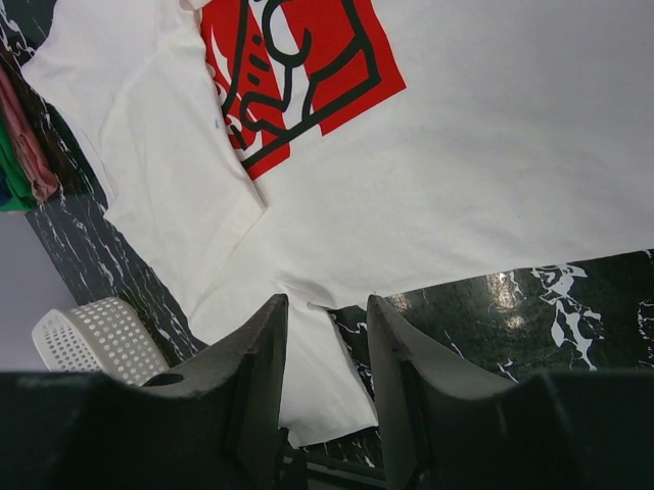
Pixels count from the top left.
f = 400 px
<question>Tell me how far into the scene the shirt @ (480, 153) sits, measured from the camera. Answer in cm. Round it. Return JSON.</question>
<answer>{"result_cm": 21}</answer>
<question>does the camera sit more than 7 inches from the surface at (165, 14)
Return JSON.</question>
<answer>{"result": true}</answer>
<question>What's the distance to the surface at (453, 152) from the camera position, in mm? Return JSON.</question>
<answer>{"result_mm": 218}</answer>
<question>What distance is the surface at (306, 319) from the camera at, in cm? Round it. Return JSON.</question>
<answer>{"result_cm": 35}</answer>
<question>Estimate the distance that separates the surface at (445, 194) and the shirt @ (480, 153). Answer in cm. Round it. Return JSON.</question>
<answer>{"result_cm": 3}</answer>
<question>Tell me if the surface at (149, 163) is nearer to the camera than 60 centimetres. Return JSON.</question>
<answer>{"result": true}</answer>
